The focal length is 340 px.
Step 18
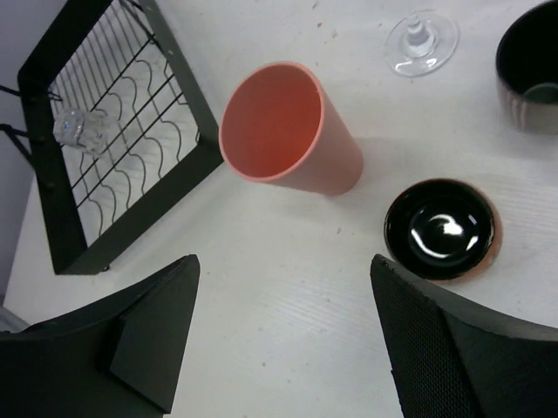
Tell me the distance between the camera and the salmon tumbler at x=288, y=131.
0.309 m

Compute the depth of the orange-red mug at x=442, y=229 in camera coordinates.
0.272 m

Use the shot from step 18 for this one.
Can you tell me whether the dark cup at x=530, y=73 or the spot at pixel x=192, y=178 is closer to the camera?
the dark cup at x=530, y=73

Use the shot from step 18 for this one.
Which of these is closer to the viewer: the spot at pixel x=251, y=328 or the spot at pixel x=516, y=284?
the spot at pixel x=516, y=284

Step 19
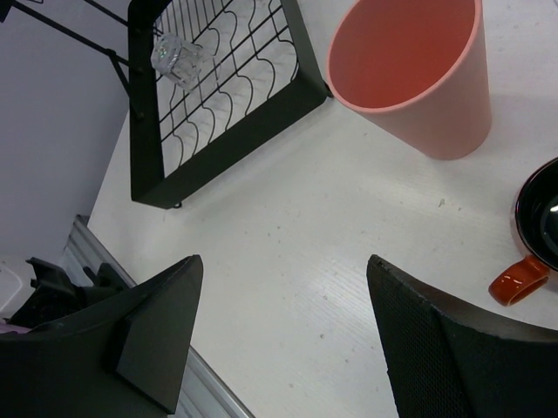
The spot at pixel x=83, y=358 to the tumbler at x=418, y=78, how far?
0.276 m

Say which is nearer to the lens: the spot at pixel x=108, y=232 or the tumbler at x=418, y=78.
the tumbler at x=418, y=78

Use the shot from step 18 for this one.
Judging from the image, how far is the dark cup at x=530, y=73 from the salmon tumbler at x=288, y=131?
0.190 m

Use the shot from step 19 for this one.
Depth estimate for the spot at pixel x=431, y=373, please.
0.083 m

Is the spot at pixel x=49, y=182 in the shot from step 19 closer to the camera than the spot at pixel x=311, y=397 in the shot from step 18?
no

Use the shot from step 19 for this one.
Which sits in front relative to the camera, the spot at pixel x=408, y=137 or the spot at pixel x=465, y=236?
the spot at pixel x=408, y=137

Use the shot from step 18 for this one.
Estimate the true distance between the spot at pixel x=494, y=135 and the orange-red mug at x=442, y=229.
0.090 m

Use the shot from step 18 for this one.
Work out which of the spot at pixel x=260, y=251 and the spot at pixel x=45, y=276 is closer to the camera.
the spot at pixel x=260, y=251

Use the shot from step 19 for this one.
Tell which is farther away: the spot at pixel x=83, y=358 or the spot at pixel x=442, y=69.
the spot at pixel x=442, y=69

